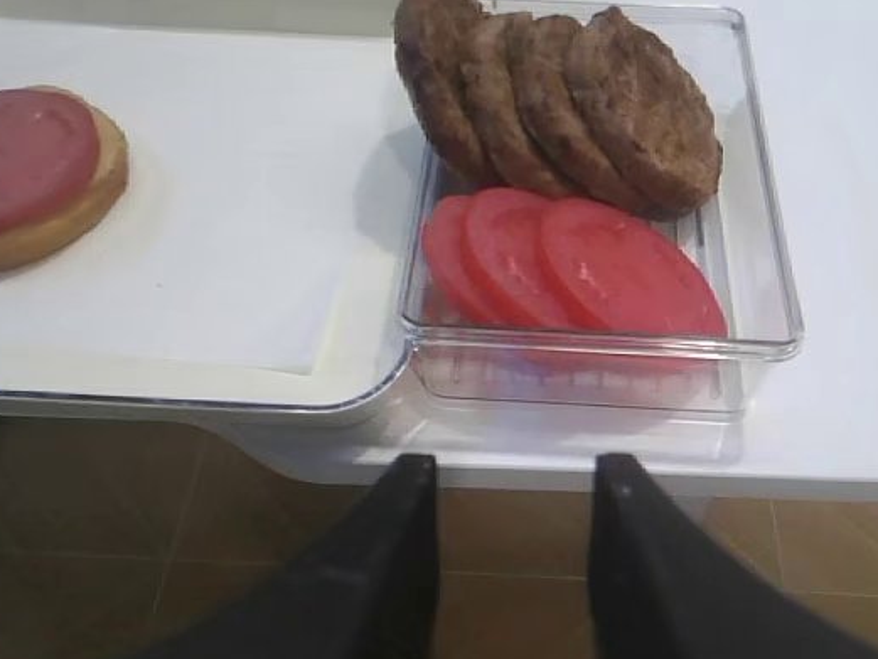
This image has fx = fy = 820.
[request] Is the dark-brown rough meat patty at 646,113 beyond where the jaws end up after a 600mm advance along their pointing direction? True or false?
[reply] False
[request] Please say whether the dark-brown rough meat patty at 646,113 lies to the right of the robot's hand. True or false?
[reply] True
